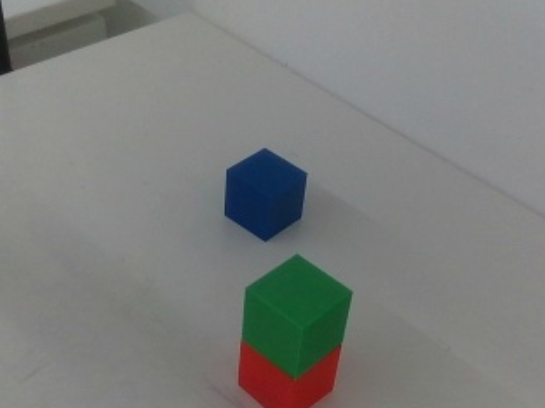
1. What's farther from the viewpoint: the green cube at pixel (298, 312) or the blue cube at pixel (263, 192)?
When the green cube at pixel (298, 312) and the blue cube at pixel (263, 192) are compared by camera distance, the farther is the blue cube.
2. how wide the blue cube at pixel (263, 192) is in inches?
From the image, the width of the blue cube at pixel (263, 192) is estimated at 3.1 in.
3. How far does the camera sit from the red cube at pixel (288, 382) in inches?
The camera sees the red cube at pixel (288, 382) at a depth of 21.0 in.
